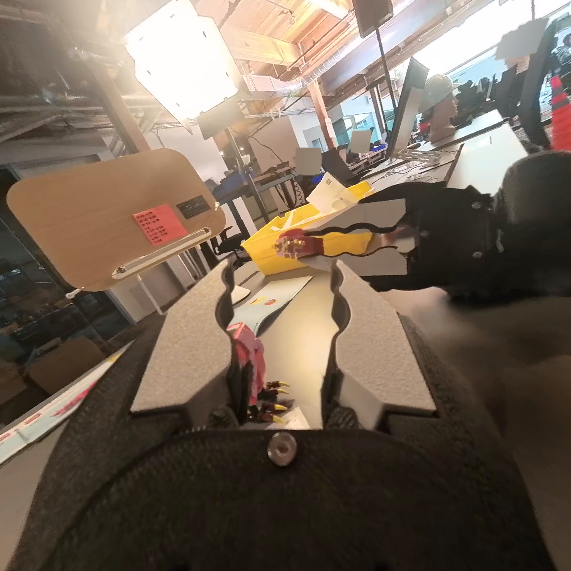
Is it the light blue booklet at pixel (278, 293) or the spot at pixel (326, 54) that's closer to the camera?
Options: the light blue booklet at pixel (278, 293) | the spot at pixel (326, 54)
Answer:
the light blue booklet at pixel (278, 293)
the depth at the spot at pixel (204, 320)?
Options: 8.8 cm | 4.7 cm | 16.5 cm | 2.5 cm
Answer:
8.8 cm
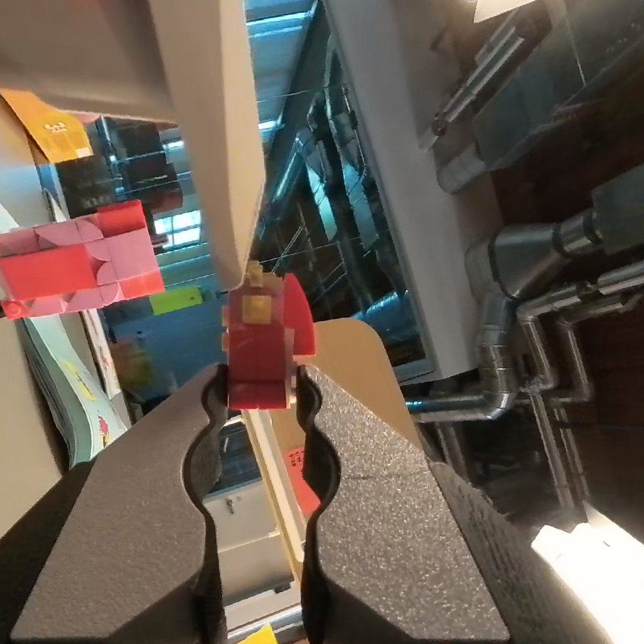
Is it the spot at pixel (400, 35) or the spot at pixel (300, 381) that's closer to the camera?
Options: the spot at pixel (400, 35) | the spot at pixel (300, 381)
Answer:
the spot at pixel (300, 381)
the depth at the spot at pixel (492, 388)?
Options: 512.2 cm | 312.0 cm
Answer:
312.0 cm
